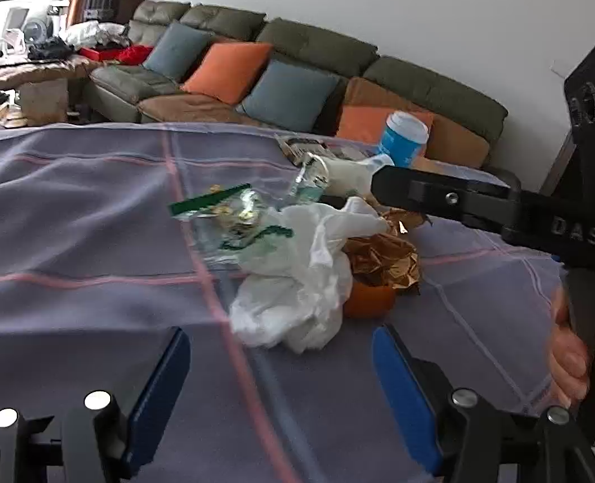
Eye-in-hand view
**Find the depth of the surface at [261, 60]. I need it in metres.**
1.585

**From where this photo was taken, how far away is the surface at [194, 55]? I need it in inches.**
69.9

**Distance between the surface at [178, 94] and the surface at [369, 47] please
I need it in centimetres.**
100.1

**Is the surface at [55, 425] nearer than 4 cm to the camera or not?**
No.

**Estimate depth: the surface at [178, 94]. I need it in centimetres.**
157.5

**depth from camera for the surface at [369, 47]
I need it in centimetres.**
149.7

